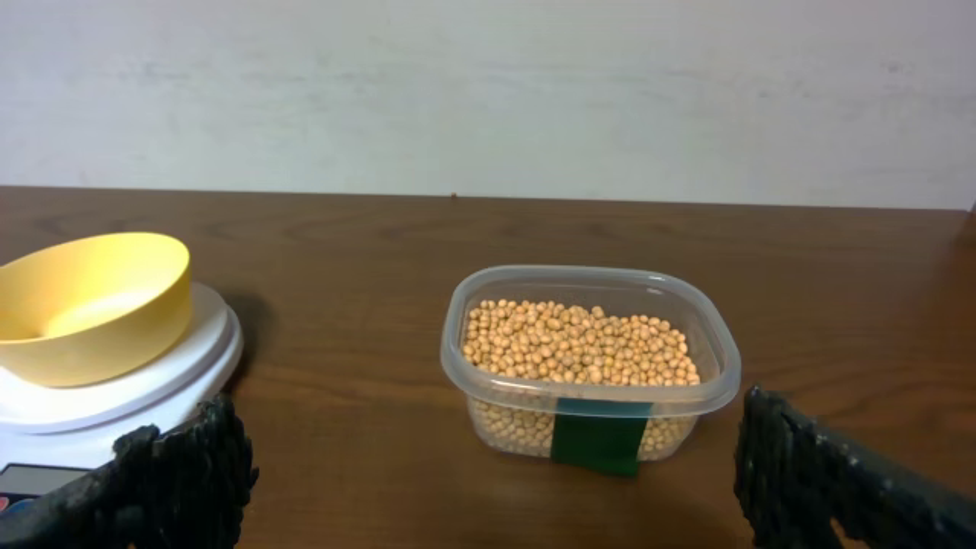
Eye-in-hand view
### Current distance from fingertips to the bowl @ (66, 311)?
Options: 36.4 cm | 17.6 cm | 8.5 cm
36.4 cm

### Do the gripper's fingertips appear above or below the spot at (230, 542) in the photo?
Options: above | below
above

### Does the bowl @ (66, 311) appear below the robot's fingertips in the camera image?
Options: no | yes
no

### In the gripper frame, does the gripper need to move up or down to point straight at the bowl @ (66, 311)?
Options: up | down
down

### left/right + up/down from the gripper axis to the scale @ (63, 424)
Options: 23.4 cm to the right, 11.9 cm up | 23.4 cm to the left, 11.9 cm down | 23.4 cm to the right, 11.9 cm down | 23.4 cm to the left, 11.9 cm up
23.4 cm to the left, 11.9 cm down

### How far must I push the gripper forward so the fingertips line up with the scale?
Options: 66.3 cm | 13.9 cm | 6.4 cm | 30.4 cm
13.9 cm

